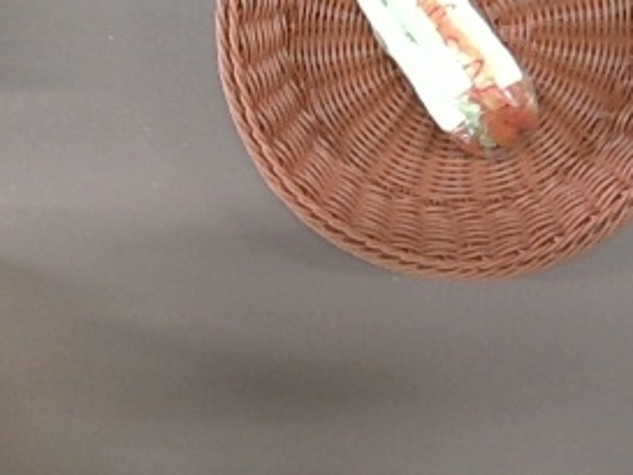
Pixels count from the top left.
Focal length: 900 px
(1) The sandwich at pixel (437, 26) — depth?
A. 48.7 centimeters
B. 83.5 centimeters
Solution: A
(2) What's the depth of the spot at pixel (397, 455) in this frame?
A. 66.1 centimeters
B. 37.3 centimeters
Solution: A
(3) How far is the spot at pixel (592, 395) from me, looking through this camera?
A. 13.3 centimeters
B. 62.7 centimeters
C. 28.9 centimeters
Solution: B
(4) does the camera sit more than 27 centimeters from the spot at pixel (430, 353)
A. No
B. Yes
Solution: B
